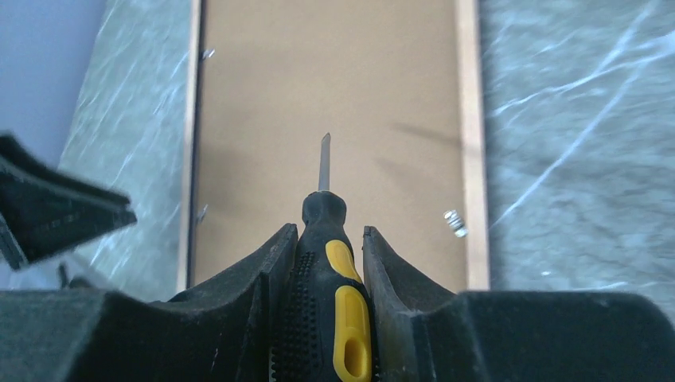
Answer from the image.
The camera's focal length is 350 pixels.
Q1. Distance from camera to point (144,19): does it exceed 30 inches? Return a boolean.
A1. false

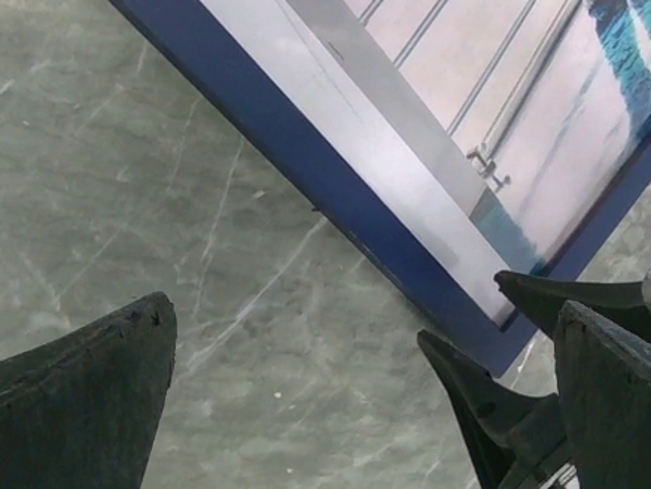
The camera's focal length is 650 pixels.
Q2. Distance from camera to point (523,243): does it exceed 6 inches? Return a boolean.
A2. true

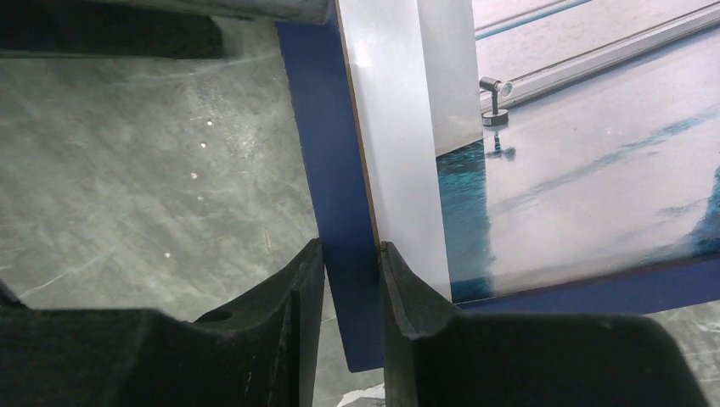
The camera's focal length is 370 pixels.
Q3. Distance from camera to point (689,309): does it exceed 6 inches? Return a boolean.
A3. true

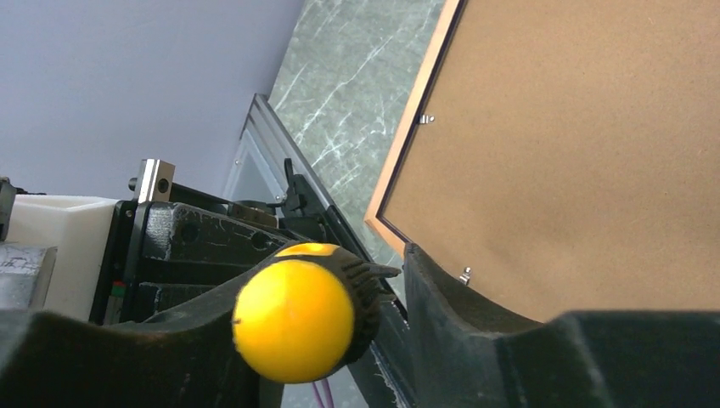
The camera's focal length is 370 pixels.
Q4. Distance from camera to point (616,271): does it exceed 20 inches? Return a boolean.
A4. false

